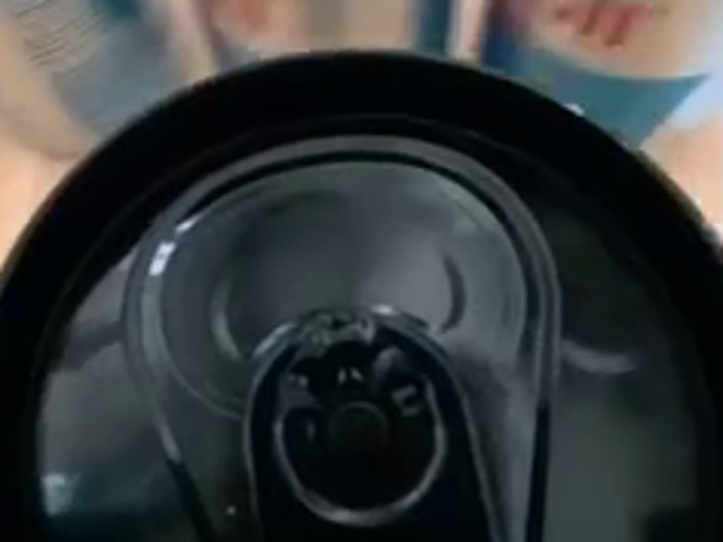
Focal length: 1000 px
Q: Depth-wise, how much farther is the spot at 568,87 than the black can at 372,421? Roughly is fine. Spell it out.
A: one hundred six millimetres
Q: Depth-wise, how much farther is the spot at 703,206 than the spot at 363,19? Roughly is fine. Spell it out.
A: sixty-three millimetres
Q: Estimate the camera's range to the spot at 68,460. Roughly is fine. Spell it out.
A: seventy-six millimetres
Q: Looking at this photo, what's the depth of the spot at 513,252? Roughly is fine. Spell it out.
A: seventy-eight millimetres
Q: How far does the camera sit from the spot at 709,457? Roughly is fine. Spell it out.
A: seventy-seven millimetres
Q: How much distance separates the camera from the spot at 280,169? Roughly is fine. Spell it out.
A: eighty millimetres
